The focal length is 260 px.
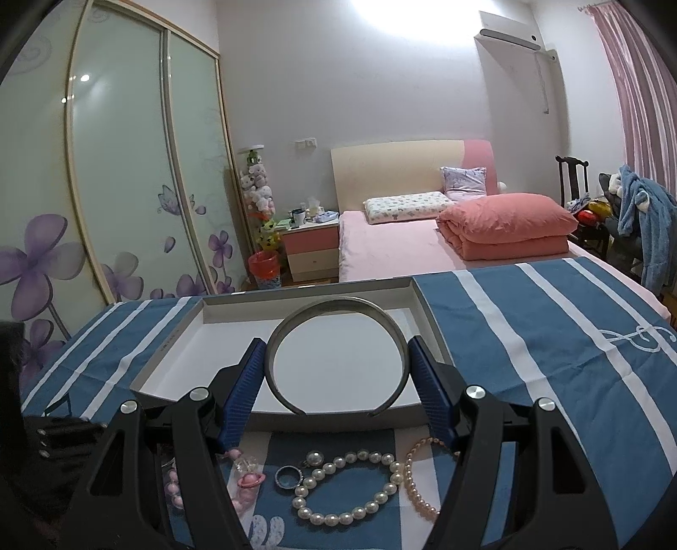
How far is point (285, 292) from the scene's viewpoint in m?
0.368

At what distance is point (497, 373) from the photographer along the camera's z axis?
8.15 inches

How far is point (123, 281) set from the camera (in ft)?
2.916

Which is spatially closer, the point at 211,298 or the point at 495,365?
the point at 495,365

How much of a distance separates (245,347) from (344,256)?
110.2 cm

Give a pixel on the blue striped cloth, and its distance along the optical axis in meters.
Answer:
(550, 338), 0.222 meters

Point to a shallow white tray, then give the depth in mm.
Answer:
(169, 343), 285 mm

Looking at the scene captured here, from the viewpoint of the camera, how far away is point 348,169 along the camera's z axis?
2052 mm

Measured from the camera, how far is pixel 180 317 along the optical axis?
15.81 inches

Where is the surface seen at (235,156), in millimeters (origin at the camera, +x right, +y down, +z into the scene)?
(-901, -1043, 2010)

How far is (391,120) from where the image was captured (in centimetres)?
190.8

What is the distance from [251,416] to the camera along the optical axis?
18.0 centimetres

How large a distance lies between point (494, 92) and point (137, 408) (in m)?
2.862

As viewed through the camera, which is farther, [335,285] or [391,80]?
[391,80]

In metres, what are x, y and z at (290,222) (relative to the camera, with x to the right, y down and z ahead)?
(-0.391, -0.422, 2.074)

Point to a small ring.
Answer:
[289, 476]

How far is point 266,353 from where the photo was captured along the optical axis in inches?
4.33

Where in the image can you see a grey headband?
(336, 304)

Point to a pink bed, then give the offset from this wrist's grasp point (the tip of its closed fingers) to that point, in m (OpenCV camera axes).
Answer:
(401,249), offset (0.332, -0.169, 1.212)

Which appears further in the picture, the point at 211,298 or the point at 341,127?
the point at 341,127

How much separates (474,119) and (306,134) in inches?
60.41

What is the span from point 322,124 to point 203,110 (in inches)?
39.57

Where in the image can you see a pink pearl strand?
(416, 486)
